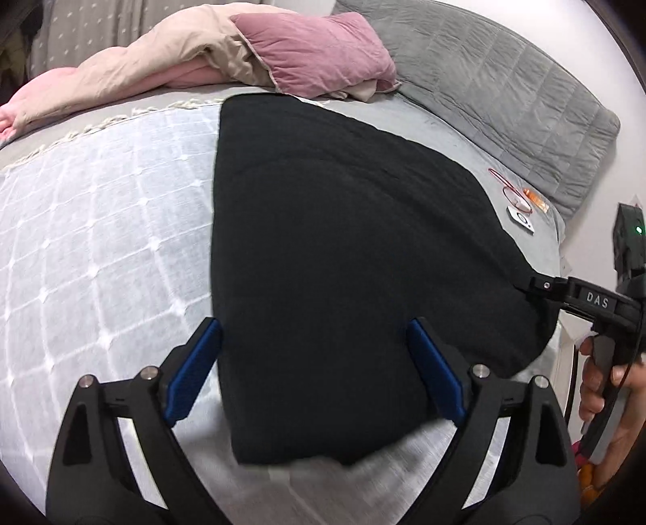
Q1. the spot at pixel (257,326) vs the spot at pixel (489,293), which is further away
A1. spot at pixel (489,293)

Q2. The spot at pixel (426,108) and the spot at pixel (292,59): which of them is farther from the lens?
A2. spot at pixel (426,108)

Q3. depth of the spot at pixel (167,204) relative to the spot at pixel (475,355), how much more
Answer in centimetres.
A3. 8.6

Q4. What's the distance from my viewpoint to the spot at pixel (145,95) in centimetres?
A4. 45.9

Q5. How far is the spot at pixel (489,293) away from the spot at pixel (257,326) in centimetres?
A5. 16.7

